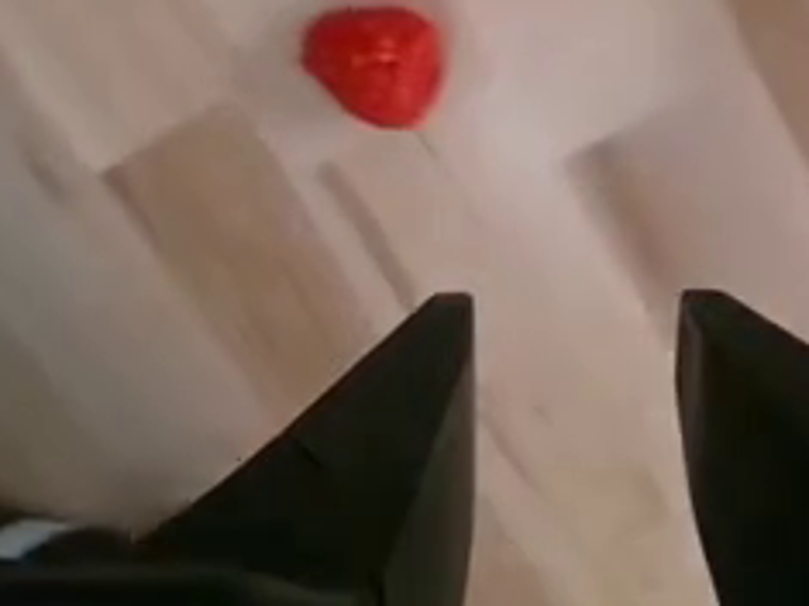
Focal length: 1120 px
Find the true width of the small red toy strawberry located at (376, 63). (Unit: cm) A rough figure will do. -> 3
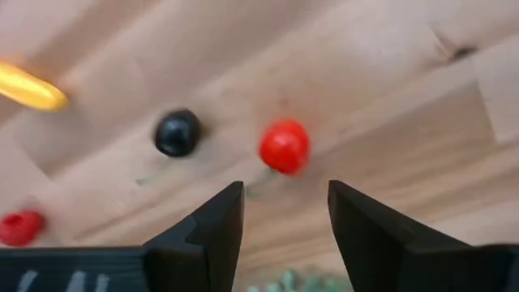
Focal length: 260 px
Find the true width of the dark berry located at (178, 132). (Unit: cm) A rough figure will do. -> 2
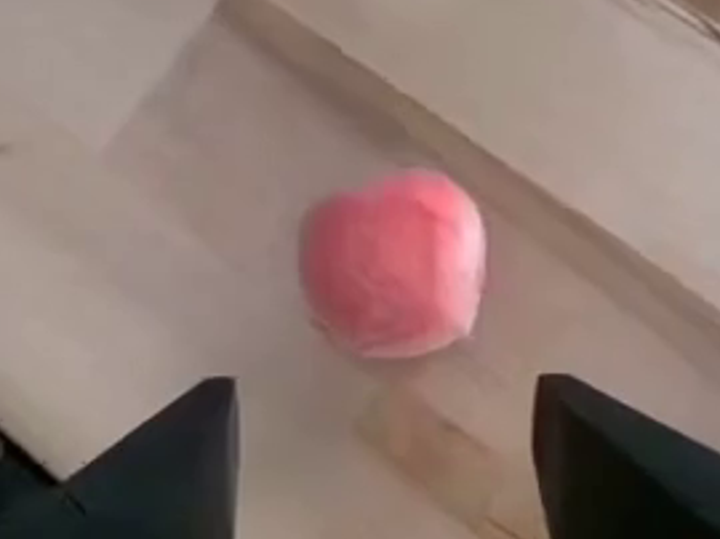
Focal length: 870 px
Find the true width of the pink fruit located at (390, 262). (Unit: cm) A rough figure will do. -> 3
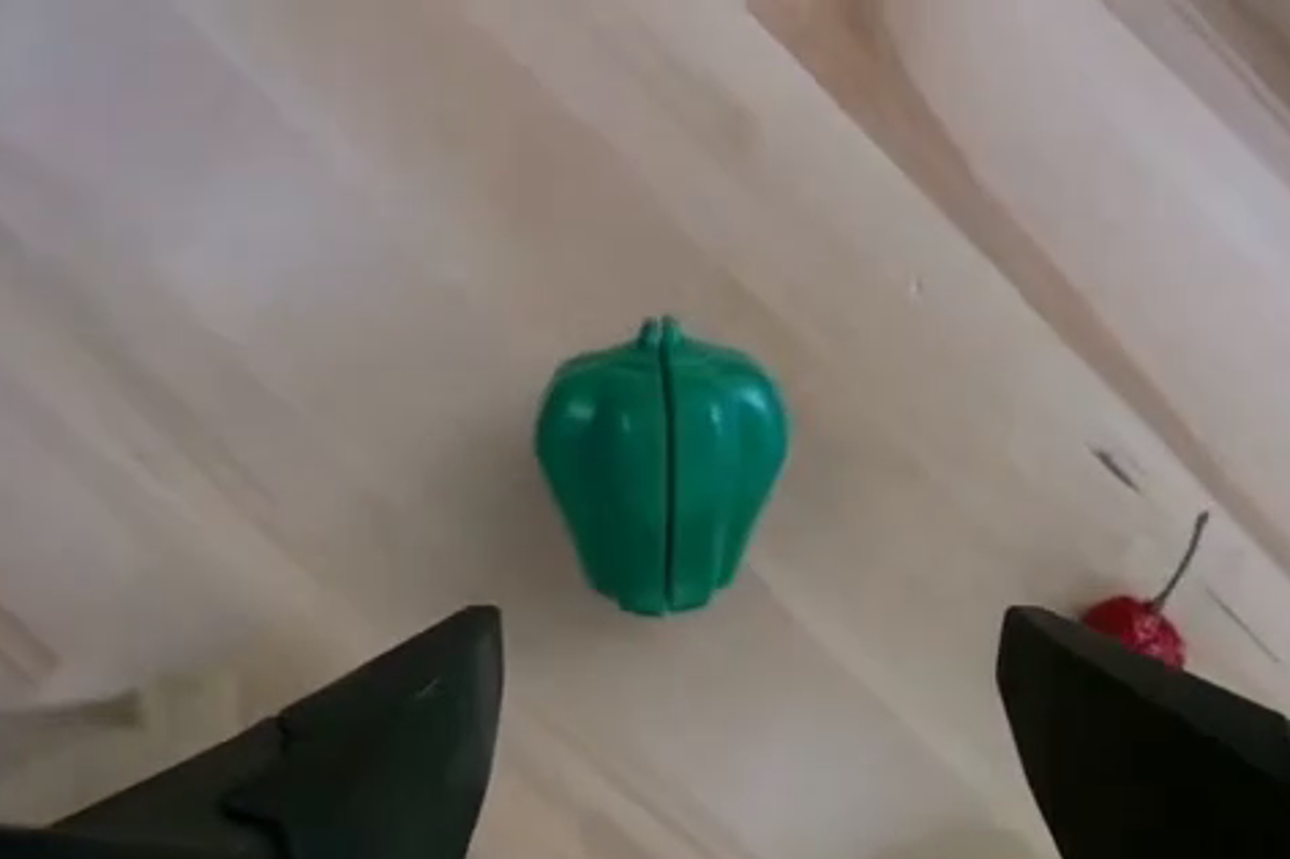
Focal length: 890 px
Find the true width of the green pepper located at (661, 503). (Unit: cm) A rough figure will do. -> 5
